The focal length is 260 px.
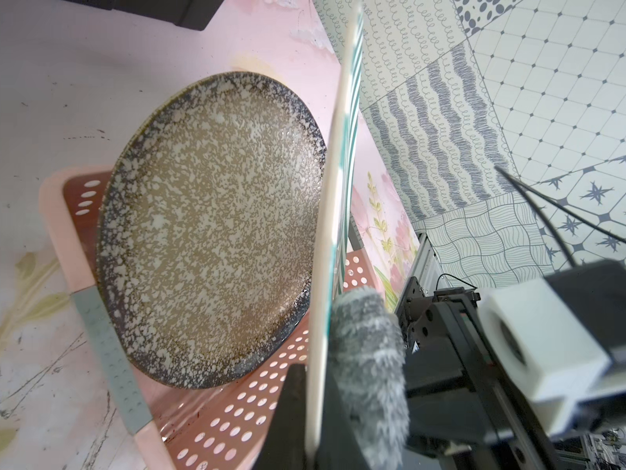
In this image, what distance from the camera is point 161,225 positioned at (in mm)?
188

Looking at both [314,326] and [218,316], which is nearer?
[314,326]

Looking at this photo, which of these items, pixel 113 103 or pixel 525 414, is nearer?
pixel 525 414

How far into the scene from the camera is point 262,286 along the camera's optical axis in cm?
28.8

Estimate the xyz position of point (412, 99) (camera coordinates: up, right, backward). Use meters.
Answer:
(0.329, 0.259, -0.684)

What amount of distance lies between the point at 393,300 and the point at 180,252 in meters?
0.458

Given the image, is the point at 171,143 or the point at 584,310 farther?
the point at 171,143

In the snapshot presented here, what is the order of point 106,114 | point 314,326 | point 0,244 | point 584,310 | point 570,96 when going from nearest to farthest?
point 314,326 → point 584,310 → point 0,244 → point 106,114 → point 570,96

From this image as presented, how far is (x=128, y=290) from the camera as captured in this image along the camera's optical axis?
0.568ft

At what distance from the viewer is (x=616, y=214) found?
0.575 meters

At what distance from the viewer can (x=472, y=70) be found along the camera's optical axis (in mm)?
597

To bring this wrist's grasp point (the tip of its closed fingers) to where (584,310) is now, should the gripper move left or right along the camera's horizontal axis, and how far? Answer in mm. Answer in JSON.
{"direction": "right", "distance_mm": 93}

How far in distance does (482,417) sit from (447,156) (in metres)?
0.679

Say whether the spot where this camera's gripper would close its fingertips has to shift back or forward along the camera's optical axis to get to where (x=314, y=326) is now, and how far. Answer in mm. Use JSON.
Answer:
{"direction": "back", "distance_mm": 30}

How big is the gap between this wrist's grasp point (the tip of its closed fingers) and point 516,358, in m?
0.077

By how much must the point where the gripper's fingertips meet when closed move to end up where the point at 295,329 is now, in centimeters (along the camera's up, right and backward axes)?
(-6.6, -2.2, -24.8)

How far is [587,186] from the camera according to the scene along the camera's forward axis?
579 millimetres

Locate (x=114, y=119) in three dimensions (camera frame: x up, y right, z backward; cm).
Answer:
(10.4, -19.1, -24.9)

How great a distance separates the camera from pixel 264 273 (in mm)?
288

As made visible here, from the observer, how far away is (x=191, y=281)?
0.216 metres

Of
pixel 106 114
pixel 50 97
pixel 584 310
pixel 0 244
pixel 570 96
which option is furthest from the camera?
pixel 570 96

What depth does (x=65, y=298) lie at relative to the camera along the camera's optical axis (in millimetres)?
196

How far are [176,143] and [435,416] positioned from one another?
22.4 centimetres

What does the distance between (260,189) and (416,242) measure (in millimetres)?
573

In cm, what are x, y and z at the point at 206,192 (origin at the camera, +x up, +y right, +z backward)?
(3.3, -8.7, -21.4)

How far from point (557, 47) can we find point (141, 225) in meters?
0.762

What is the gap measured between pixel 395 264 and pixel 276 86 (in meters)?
0.469
